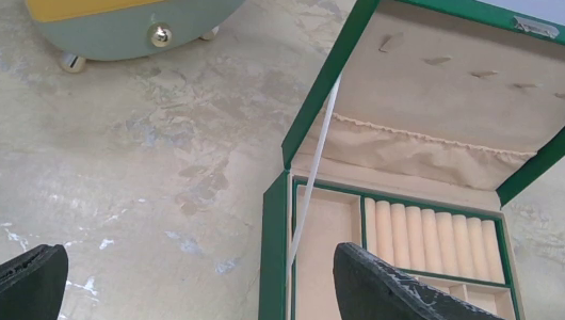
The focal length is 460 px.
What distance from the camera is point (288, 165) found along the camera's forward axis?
413mm

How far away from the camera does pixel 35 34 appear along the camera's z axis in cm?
44.4

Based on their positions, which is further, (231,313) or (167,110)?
(167,110)

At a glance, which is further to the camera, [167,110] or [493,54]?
[167,110]

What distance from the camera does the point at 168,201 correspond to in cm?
41.7

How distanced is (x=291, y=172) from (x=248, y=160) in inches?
3.04

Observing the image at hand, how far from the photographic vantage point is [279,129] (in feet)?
1.636

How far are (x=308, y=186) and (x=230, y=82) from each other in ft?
0.638

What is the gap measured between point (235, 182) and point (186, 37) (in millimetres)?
156

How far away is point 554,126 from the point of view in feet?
1.384

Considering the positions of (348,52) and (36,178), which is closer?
(348,52)

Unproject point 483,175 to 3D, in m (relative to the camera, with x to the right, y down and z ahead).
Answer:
(0.188, 0.015, 0.459)

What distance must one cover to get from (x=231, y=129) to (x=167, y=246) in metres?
0.144

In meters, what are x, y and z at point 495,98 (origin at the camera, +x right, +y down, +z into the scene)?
(0.168, -0.049, 0.392)

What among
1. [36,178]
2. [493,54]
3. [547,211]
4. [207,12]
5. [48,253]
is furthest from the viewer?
[547,211]

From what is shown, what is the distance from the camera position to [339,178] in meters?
0.422

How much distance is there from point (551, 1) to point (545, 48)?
1.380ft

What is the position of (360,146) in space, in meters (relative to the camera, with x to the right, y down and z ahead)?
(0.067, -0.011, 0.413)

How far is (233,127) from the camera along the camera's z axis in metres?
0.479

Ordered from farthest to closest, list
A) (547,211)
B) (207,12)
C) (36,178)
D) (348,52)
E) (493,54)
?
(547,211)
(207,12)
(36,178)
(493,54)
(348,52)

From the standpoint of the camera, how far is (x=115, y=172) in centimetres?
41.0

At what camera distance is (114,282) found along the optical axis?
0.367m

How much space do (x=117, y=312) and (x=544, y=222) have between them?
0.491 meters
